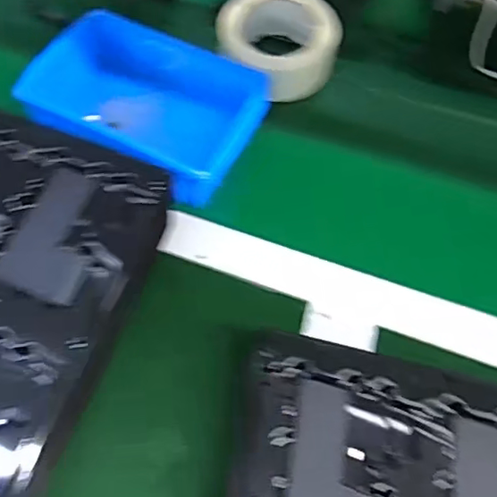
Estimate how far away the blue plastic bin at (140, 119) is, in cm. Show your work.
Endpoints: (51, 41), (243, 151)
True span ≈ 20.9 cm
Apparent span = √((243 − 51)² + (151 − 41)²) = 221 px
Focal length ≈ 570 px
Depth = focal length × true span / apparent span = 570 × 20.9 / 221 = 53.9 cm
